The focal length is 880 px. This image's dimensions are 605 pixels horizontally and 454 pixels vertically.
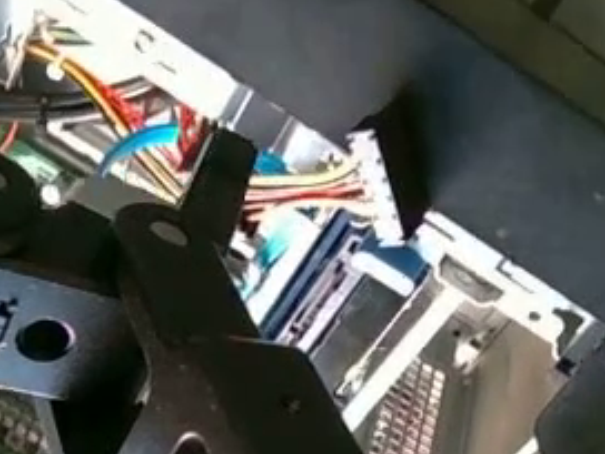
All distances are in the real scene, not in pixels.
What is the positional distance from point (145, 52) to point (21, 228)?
10.2 cm

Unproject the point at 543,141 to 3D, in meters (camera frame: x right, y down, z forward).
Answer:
(0.048, -0.017, 0.176)

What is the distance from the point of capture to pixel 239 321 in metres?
0.103

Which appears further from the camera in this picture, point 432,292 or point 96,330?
point 432,292

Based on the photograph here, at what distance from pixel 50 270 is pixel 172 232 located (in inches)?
0.67

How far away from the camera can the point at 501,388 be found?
0.343m

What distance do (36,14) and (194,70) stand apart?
18.2 centimetres

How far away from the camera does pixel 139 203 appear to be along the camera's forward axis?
120 mm

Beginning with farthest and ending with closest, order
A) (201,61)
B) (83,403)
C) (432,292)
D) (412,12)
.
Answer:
(432,292) → (201,61) → (412,12) → (83,403)

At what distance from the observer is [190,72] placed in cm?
19.6

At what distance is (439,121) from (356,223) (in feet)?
0.138

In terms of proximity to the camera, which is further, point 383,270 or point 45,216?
point 383,270

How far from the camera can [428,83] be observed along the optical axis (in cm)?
17.8

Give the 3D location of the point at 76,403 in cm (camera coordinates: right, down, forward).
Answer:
(-2.8, 2.2, 11.1)

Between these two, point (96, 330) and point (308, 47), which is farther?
point (308, 47)

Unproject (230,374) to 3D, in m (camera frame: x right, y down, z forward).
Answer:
(-0.007, 0.015, 0.087)

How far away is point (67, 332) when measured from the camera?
107 mm

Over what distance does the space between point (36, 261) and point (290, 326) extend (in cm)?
13.8

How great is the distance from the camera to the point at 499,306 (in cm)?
21.2

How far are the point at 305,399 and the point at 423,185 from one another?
105 mm

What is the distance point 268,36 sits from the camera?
18.2 centimetres

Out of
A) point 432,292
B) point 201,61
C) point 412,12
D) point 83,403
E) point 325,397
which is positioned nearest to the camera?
point 325,397

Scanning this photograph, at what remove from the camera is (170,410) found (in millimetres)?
91
